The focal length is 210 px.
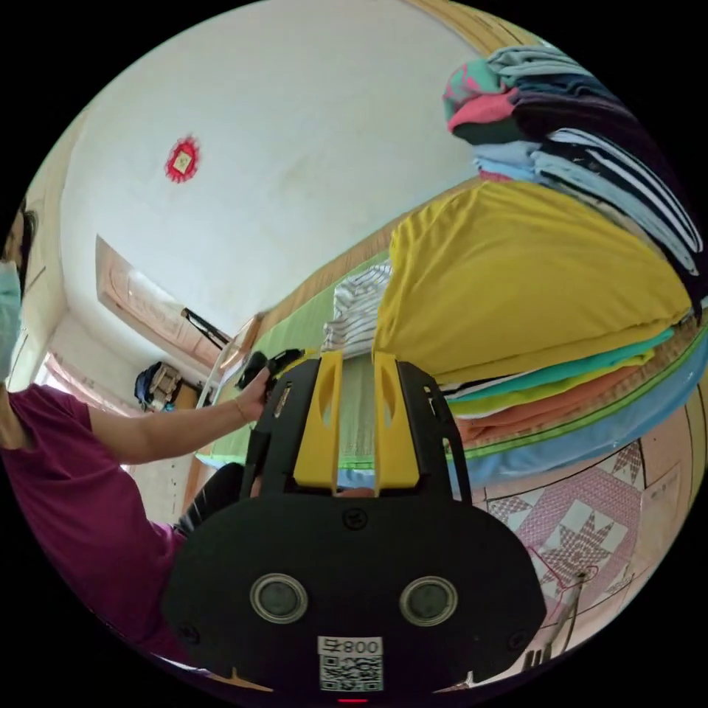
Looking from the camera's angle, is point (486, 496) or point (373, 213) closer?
point (486, 496)

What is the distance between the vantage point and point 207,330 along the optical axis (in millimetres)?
2012

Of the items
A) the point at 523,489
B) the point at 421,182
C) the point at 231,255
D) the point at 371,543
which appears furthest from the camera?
the point at 231,255

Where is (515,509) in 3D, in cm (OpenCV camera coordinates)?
(65.7, 62.2, 56.4)

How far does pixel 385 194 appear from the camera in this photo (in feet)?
3.265

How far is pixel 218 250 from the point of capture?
125.8cm

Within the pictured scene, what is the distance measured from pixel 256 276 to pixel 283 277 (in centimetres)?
23.5

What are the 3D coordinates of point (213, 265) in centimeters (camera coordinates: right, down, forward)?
(-117.3, -76.6, 135.2)

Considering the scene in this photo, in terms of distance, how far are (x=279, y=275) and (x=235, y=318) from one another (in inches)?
29.22

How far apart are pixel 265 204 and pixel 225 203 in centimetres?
30.7

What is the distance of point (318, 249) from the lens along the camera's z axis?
1.321 m

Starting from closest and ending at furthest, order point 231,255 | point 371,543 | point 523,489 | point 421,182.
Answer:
point 371,543, point 523,489, point 421,182, point 231,255

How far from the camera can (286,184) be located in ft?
3.076

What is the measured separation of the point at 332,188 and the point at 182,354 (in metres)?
2.657

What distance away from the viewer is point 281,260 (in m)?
1.382

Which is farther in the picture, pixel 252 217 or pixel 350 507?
pixel 252 217

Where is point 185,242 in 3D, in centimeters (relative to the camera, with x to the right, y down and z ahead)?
(-136.8, -92.9, 115.0)

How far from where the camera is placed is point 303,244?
128.5 cm

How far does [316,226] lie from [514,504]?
6.030 feet

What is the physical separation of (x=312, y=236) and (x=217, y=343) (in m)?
1.822

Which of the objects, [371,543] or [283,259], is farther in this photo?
[283,259]

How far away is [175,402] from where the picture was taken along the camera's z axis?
2.192 meters

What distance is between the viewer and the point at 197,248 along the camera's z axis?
1217mm
